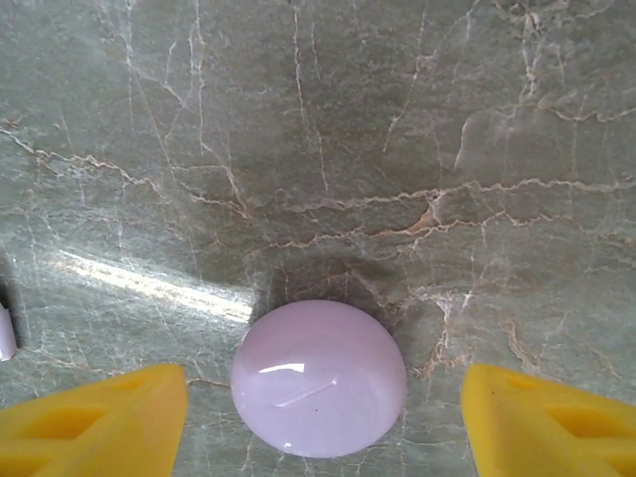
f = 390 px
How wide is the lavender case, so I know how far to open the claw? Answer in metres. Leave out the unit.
0.048
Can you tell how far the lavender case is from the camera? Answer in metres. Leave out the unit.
0.100
